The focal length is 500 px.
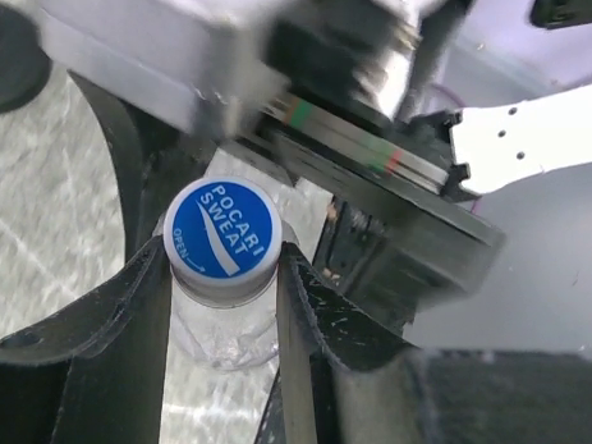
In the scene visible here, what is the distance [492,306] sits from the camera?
1.941 ft

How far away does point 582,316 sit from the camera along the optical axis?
0.64 metres

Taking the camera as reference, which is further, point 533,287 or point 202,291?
point 533,287

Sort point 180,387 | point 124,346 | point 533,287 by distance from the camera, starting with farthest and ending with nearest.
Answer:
point 533,287 → point 180,387 → point 124,346

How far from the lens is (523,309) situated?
0.61 m

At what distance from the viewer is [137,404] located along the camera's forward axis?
0.10 metres

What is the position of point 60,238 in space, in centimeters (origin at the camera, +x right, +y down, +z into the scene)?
(-20.8, 1.5, 42.6)

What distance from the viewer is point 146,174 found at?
6.57 inches

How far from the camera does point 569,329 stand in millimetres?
630

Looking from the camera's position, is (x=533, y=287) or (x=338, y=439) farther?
(x=533, y=287)

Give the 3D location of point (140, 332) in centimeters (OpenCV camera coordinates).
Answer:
(-3.1, 2.2, 9.9)

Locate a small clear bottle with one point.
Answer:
(225, 330)

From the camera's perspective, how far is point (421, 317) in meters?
0.55

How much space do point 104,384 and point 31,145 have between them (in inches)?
16.68

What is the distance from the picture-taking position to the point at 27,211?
1.377ft

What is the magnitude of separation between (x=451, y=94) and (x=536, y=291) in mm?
261

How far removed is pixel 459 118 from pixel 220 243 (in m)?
0.34

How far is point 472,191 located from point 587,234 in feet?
1.14
